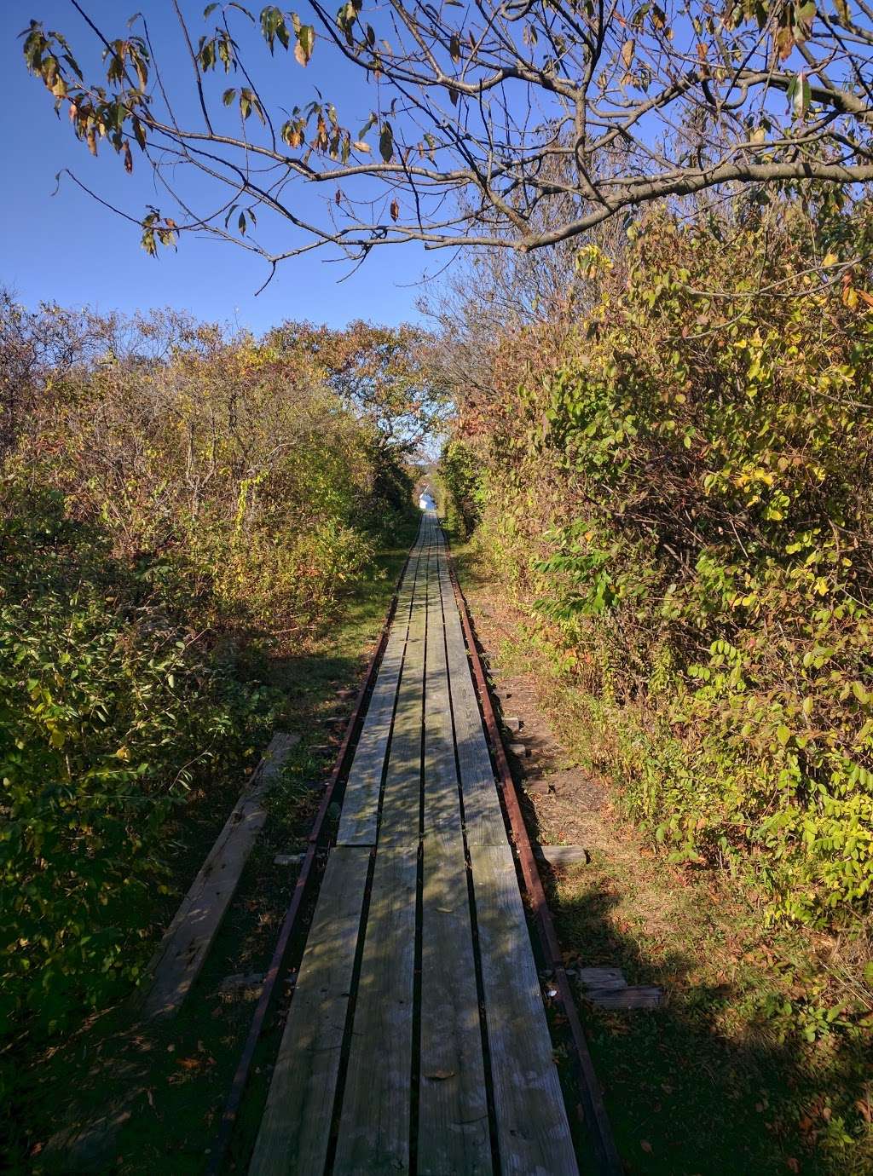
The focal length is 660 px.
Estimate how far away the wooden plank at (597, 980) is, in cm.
375.6
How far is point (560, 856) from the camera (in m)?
4.941
